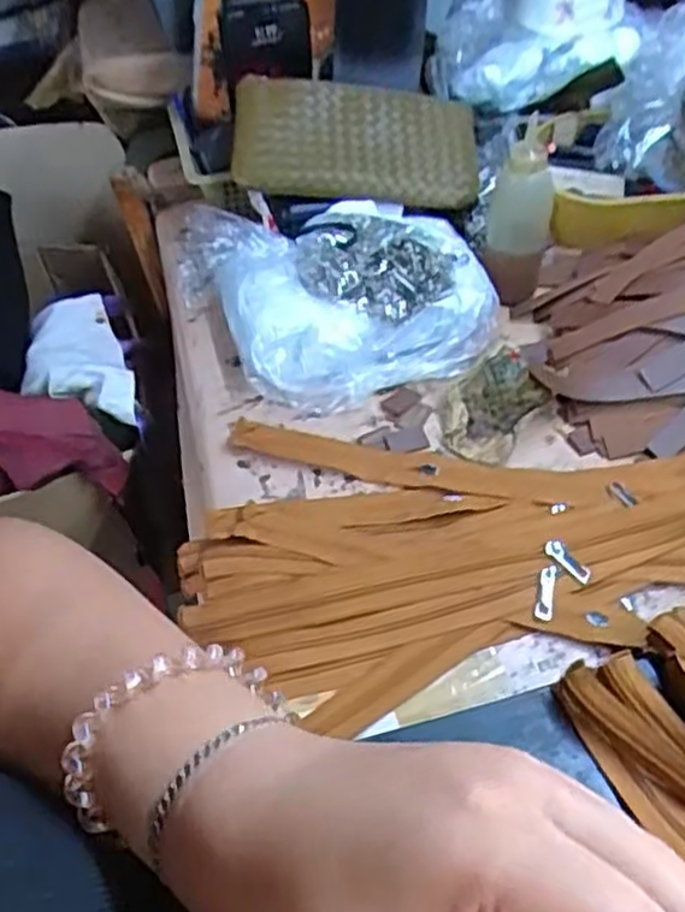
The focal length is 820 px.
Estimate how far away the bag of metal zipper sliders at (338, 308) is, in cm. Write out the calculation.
Edges: (182, 296), (492, 283)
Actual size ≈ 24.4 cm
Size in pixels = √((492 − 182)² + (296 − 283)²) = 310 px
Distance = focal length × actual size ÷ size in pixels = 820 × 24.4 ÷ 310 = 64.5 cm
